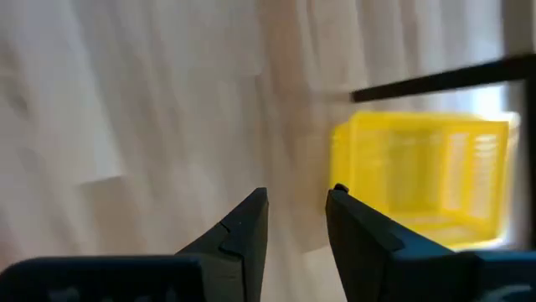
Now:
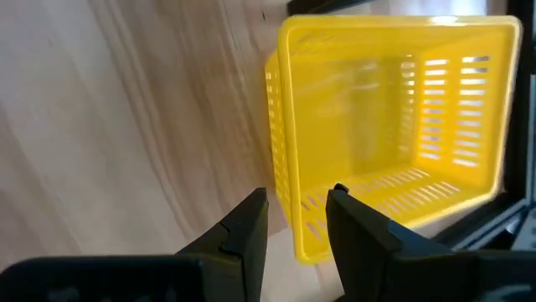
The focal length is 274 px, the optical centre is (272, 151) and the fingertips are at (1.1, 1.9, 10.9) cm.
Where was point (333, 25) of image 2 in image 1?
[387, 117]
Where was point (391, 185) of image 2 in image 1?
[417, 223]
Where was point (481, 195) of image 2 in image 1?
[489, 240]
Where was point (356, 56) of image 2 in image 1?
[400, 132]
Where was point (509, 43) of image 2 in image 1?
[506, 131]
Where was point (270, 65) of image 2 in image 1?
[340, 131]
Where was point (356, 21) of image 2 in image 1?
[402, 115]
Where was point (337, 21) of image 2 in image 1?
[390, 115]
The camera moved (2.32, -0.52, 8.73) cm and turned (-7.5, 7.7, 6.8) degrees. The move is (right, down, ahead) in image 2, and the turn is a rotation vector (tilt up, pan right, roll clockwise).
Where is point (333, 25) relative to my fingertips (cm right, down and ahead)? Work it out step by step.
In image 1: (387, 117)
Lens distortion: small
Without the rotation = (387, 117) rotated by (7.5, -7.7, -6.8) degrees = (342, 71)
Parallax in y = 71 - 25 = 46 px
Pixels from centre = 71 - 151 = -80 px
Depth = (focal length * move down - pixels from centre * move ahead) / parallax = (274 * (-0.52) - (-80) * 8.73) / 46 = (-142.48 - (-698.4)) / 46 = 555.92 / 46 = 12.1 cm
Right of the camera = (x - centre x) * depth / focal length = (333 - 272) * 12.1 / 274 = 2.7 cm
Down from the camera = (y - centre y) * depth / focal length = (25 - 151) * 12.1 / 274 = -5.6 cm
Offset = (right, down, depth) - fingertips = (2.7, -5.6, 12.1) - (1.1, 1.9, 10.9) = (1.6, -7.5, 1.2) cm
If I closed now, would that point be between the fingertips? no
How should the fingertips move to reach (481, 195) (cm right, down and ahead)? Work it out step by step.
In image 1: (489, 240)
Lens distortion: small
Without the rotation = (489, 240) rotated by (7.5, -7.7, -6.8) degrees = (436, 175)
Parallax in x = 436 - 481 = -45 px
Pixels from centre = 436 - 272 = 164 px
Depth = (focal length * move right - pixels from centre * move ahead) / parallax = (274 * 2.32 - 164 * 8.73) / (-45) = (635.68 - 1431.72) / (-45) = -796.04 / (-45) = 17.7 cm
Right of the camera ≈ 13.7 cm
Down from the camera ≈ 2.9 cm
Offset = (right, down, depth) - fingertips = (13.7, 2.9, 17.7) - (1.1, 1.9, 10.9) = (12.6, 1.0, 6.8) cm
If I closed now, would that point be between the fingertips? no
